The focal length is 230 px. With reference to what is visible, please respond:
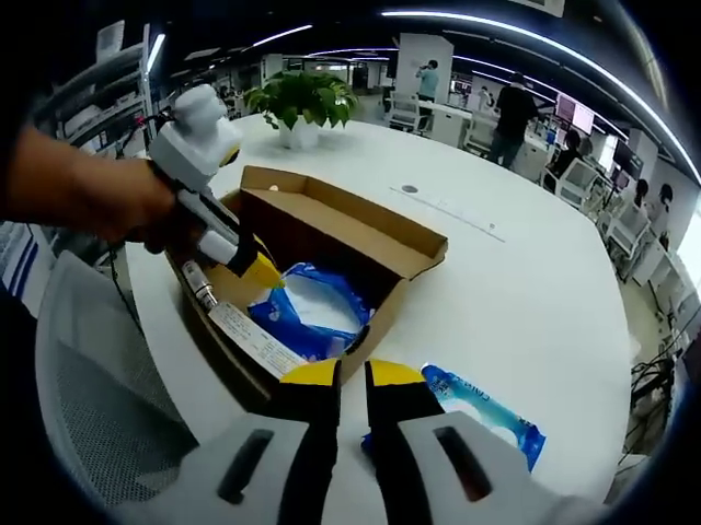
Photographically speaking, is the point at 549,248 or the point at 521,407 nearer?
the point at 521,407

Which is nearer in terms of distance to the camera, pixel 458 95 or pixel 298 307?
pixel 298 307

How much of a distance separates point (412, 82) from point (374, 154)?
523.1 cm

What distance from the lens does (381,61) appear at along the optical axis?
4.153m

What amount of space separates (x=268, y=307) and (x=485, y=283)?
1.026 ft

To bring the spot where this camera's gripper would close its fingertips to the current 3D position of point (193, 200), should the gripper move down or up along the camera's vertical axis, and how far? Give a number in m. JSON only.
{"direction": "up", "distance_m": 0.102}

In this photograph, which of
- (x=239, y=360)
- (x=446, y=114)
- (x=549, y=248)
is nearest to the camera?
(x=239, y=360)

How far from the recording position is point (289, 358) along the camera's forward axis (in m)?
0.173

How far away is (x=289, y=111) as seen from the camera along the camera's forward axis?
56.2 cm

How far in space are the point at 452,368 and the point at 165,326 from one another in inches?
15.06

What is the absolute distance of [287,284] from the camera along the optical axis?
0.247 meters

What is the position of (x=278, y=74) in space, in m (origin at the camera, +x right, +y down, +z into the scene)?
(-0.225, -0.572, 0.520)

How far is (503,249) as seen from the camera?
0.382 metres

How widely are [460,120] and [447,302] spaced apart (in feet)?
9.862

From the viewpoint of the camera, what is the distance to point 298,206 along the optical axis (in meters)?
0.364

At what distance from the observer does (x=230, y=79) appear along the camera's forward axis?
4.143 metres

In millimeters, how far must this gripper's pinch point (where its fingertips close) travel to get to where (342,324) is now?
88

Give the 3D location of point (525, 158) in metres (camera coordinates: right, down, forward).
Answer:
(2.047, -1.190, 1.949)

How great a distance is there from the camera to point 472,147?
2501 millimetres

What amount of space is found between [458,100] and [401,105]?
8.138 ft

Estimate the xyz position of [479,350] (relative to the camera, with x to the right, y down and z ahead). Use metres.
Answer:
(0.160, 0.115, 0.240)

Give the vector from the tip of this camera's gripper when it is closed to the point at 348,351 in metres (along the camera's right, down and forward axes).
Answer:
(-0.013, 0.015, 0.038)

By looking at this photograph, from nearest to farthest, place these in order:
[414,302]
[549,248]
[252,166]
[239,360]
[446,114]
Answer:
[239,360], [414,302], [252,166], [549,248], [446,114]

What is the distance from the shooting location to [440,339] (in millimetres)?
254

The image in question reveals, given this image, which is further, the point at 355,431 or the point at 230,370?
the point at 230,370

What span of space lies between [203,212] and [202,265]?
187 millimetres

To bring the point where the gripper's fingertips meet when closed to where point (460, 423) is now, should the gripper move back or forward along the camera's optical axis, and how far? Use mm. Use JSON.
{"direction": "back", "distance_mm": 79}
